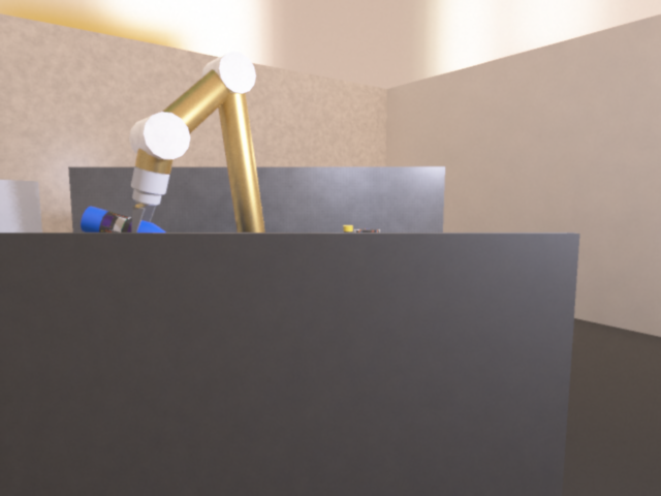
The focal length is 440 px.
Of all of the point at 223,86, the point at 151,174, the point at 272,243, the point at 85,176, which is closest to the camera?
the point at 272,243

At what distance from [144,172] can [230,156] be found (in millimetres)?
237

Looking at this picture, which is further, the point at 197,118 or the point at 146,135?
the point at 197,118

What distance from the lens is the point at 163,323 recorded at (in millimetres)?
870

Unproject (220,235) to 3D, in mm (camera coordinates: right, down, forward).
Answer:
(-212, -25, 849)

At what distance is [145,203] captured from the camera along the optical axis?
0.958 meters

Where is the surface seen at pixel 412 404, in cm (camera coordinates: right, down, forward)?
(16.6, 31.6, 88.8)

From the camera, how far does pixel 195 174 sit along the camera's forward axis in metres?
1.863

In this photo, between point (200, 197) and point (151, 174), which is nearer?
point (151, 174)

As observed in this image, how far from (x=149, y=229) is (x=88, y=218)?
0.129 m

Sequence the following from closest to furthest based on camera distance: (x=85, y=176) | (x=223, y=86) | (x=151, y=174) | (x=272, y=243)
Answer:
(x=272, y=243)
(x=151, y=174)
(x=223, y=86)
(x=85, y=176)

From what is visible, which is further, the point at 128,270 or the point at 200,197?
the point at 200,197

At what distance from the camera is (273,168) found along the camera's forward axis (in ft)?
6.099

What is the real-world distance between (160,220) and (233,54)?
1.033m

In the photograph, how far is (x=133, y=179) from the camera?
94.9 centimetres

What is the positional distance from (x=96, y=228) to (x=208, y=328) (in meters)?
0.350

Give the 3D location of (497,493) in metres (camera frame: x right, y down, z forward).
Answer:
(0.345, 0.507, 0.911)

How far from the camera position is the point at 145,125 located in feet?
2.910

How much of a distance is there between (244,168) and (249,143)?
0.220 feet

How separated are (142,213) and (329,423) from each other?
0.594 meters

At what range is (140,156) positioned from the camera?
93.3cm

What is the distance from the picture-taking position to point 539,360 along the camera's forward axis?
0.876 m

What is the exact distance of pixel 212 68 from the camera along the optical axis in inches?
41.89
